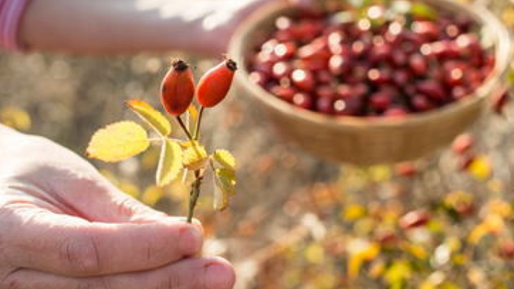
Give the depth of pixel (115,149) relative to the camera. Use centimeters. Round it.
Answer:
32
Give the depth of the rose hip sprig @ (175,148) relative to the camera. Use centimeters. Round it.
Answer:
32
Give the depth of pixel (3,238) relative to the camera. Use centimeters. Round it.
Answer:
36
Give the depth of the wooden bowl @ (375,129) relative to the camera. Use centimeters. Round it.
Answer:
55
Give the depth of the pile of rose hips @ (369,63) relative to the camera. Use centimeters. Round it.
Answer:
63
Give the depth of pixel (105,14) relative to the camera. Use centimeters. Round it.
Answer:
64
